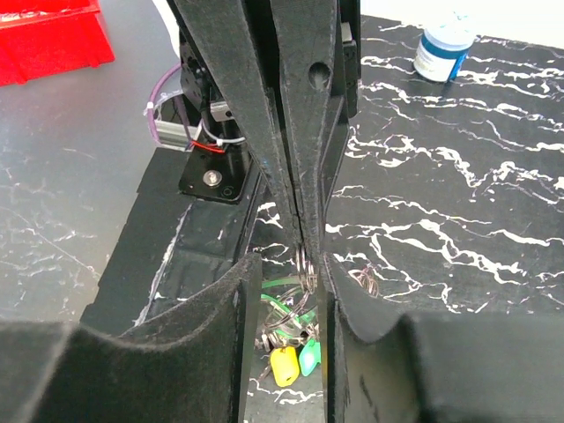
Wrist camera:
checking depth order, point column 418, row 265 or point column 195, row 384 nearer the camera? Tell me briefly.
The closer one is point column 195, row 384.
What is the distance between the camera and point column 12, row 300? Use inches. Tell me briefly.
I'd estimate 14.4 in.
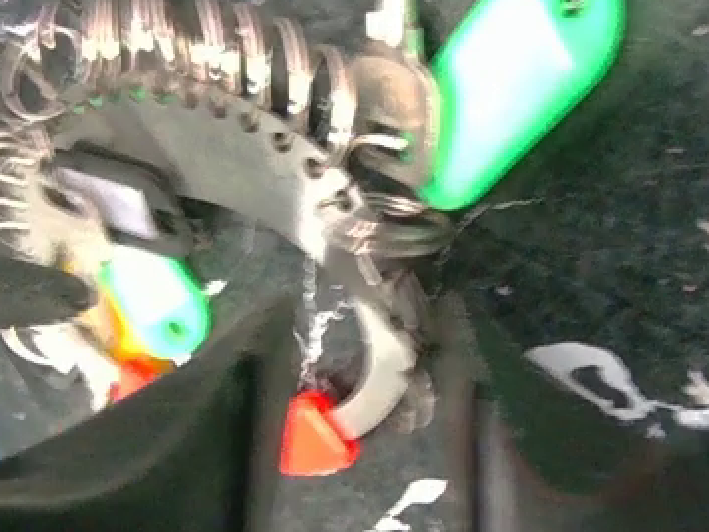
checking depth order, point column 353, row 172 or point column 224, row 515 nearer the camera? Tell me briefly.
The closer one is point column 224, row 515.
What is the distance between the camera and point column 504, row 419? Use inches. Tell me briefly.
I'd estimate 3.8 in.
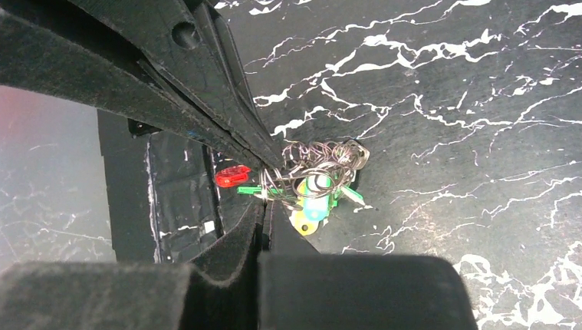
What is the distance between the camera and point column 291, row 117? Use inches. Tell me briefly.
I'd estimate 12.8 in.
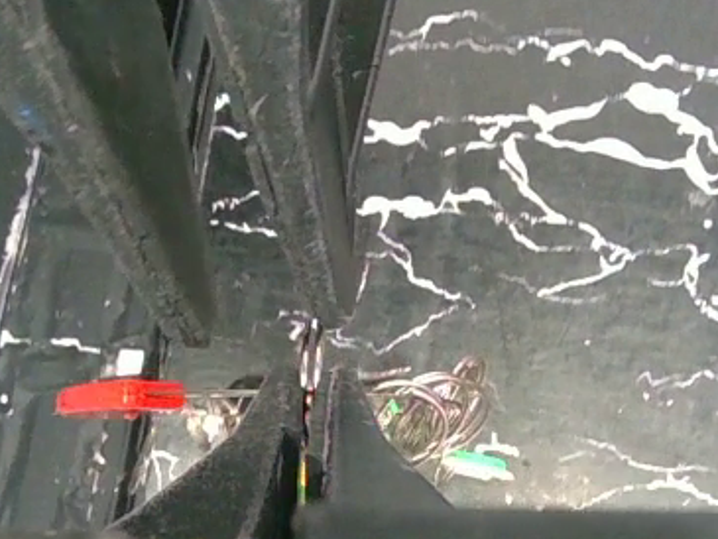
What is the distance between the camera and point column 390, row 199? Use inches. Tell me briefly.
I'd estimate 13.9 in.
